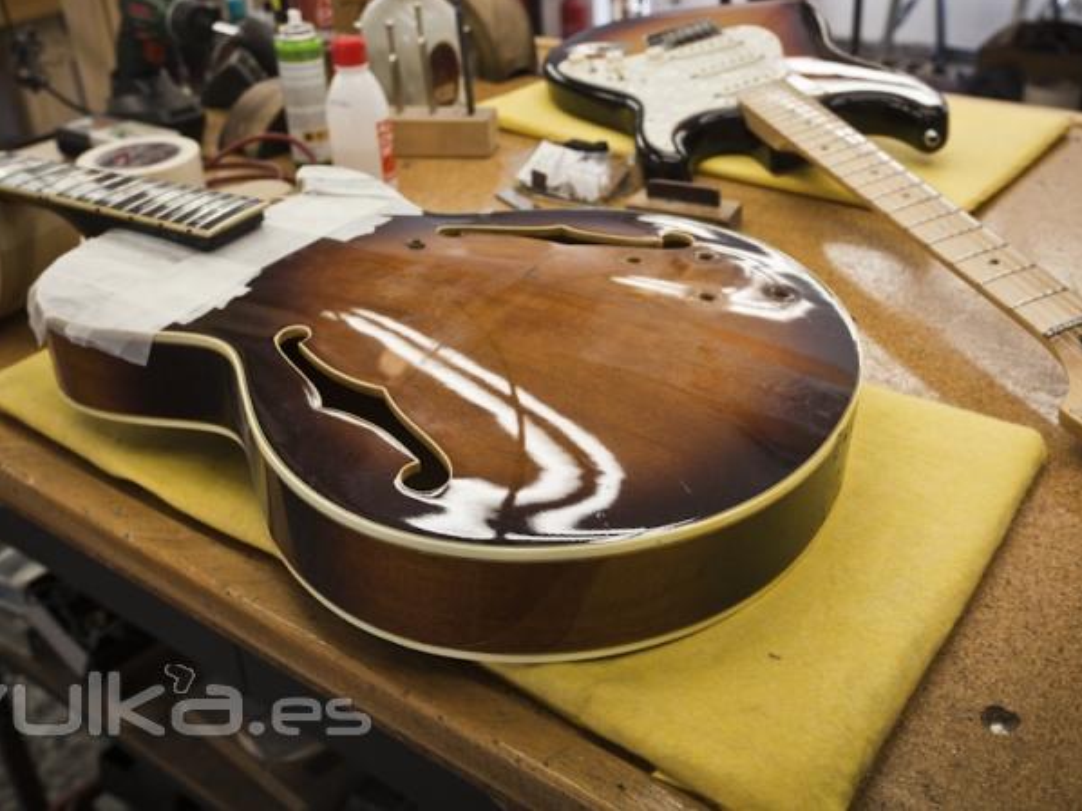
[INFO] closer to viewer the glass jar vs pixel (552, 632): pixel (552, 632)
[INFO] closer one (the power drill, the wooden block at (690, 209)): the wooden block
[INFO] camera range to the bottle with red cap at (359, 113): 1.52m
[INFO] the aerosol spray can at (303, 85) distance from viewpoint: 1.56m
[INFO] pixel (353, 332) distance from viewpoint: 1.08m
